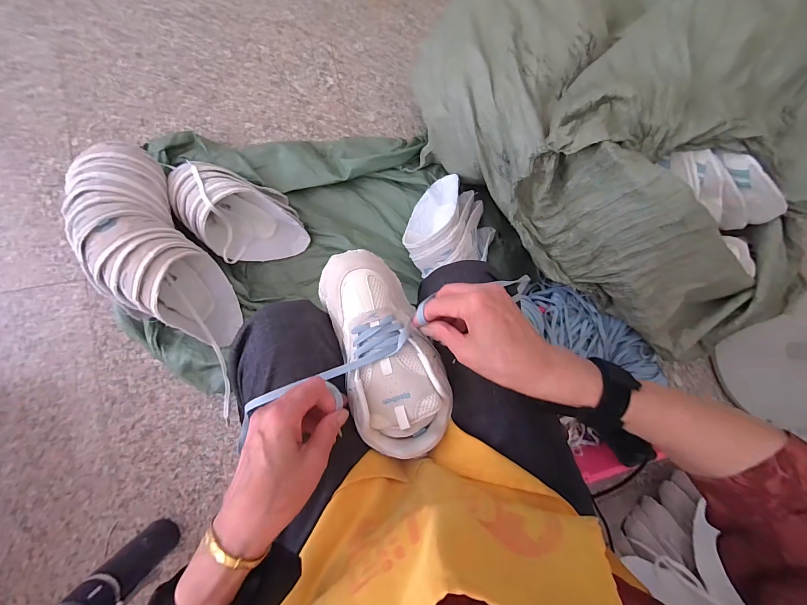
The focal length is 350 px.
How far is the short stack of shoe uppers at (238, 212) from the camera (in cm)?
71.6
